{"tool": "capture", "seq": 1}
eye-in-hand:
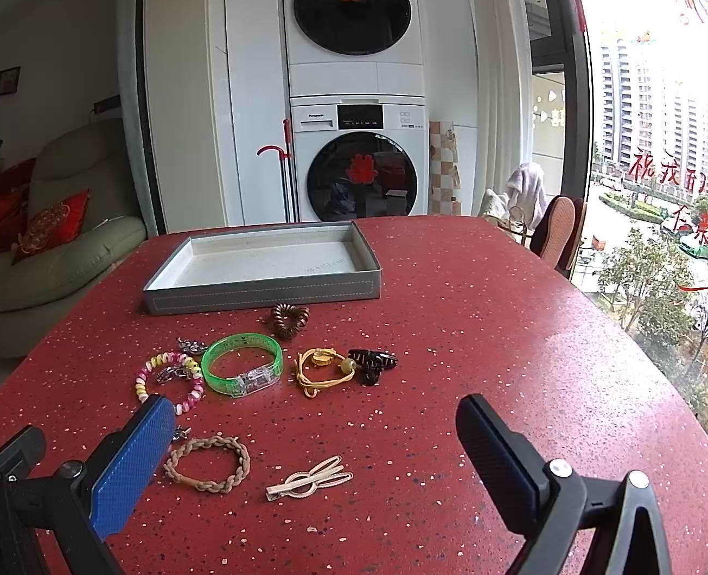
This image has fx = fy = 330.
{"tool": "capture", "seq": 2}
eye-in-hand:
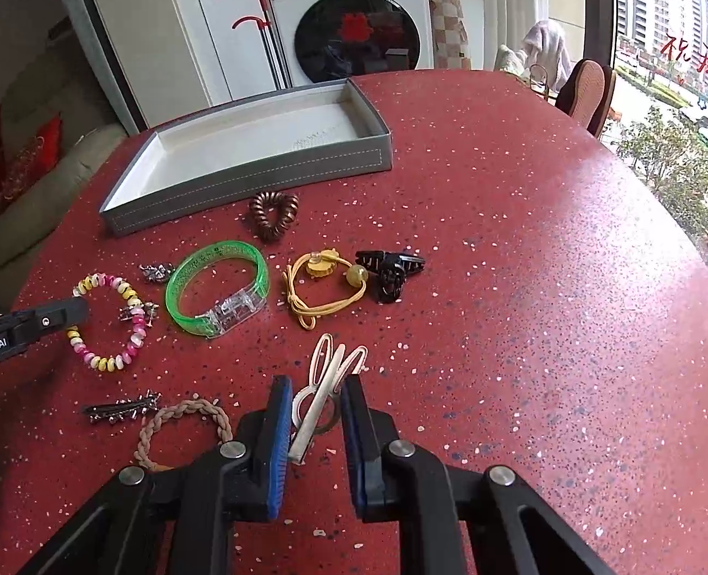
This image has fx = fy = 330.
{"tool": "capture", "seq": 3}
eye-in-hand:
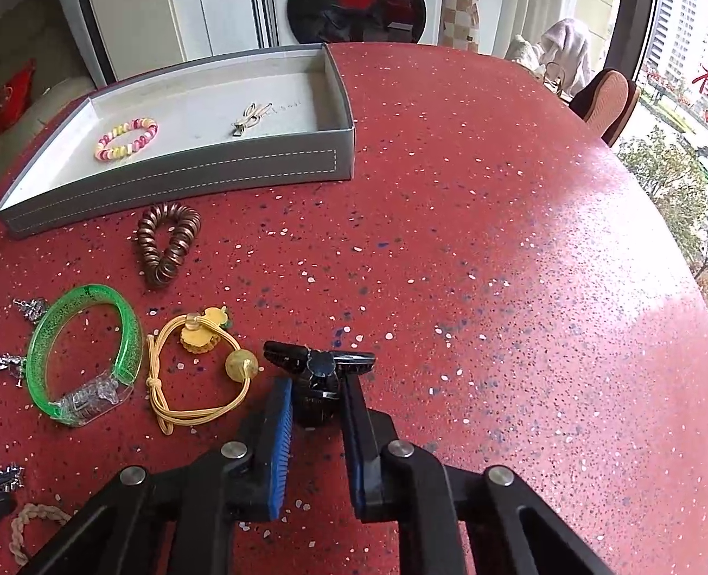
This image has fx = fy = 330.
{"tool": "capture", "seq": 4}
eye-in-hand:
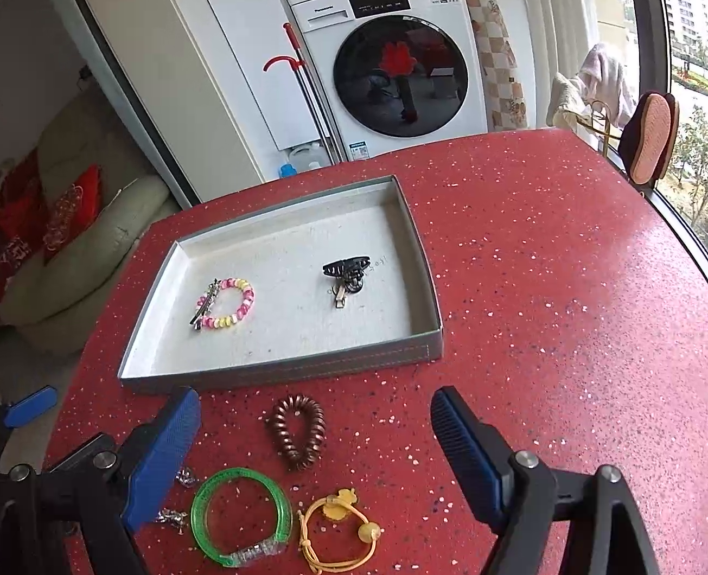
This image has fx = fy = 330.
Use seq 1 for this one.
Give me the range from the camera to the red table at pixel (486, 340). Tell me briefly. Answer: Estimated at 323 millimeters.
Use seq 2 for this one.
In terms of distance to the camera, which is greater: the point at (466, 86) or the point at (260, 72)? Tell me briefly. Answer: The point at (260, 72) is deeper.
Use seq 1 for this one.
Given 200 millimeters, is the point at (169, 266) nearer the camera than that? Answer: No
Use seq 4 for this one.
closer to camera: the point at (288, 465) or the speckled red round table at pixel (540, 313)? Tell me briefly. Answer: Should be the point at (288, 465).
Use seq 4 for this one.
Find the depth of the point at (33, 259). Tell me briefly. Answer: The camera is 1043 millimeters from the point at (33, 259).
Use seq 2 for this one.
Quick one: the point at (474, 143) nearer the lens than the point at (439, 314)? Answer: No
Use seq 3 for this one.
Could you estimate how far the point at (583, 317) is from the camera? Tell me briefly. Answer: About 153 millimeters.
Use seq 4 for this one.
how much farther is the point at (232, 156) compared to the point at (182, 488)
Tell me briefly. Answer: Estimated 777 millimeters.
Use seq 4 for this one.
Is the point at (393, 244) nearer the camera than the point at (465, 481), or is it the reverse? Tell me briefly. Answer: Closer: the point at (465, 481)
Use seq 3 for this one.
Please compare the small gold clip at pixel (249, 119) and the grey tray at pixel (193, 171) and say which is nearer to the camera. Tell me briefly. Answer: Should be the grey tray.
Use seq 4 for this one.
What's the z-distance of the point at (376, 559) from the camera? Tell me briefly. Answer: About 150 millimeters from the camera.
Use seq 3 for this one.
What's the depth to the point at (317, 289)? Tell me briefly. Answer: Depth: 155 millimeters.
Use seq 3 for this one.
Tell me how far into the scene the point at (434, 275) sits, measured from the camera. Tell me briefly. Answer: Roughly 163 millimeters from the viewpoint.
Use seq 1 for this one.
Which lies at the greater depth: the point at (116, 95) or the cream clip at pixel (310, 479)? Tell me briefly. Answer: That would be the point at (116, 95).
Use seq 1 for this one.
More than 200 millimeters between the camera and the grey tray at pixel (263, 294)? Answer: Yes
